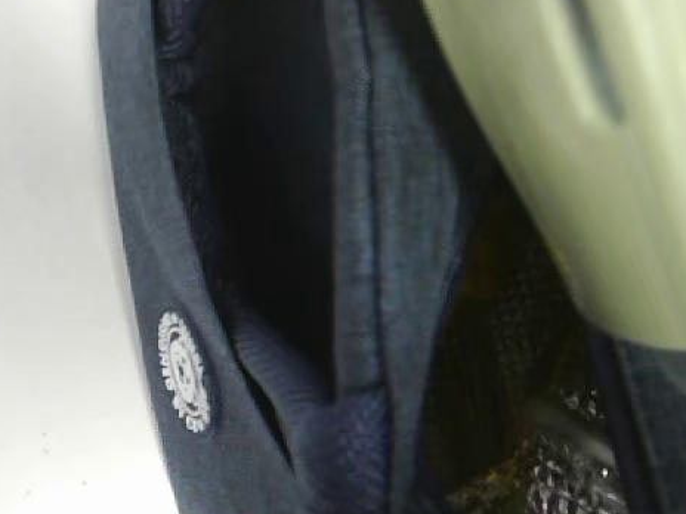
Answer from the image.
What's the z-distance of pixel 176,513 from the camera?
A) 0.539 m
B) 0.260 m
B) 0.260 m

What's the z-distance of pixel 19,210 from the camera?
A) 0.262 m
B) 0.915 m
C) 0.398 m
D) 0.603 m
A) 0.262 m

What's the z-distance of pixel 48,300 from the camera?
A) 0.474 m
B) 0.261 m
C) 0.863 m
B) 0.261 m

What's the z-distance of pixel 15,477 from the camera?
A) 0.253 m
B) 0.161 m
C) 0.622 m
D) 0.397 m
A) 0.253 m

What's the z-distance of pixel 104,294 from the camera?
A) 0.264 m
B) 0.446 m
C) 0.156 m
A) 0.264 m

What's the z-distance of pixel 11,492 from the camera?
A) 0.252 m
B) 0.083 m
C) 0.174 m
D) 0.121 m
A) 0.252 m

